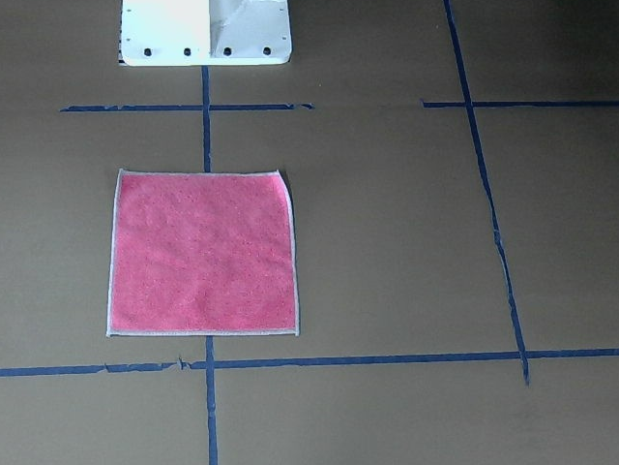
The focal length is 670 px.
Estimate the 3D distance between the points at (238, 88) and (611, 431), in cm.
69.3
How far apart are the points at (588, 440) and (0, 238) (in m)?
0.79
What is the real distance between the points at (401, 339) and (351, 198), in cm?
21.7
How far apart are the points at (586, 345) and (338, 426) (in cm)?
34.8
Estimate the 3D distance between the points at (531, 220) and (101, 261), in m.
0.60
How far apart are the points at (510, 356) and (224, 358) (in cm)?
36.6
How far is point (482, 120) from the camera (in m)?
1.01
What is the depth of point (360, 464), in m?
0.79
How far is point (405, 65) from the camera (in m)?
1.06
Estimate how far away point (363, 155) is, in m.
0.97
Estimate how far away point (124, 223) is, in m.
0.91
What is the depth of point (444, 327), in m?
0.88
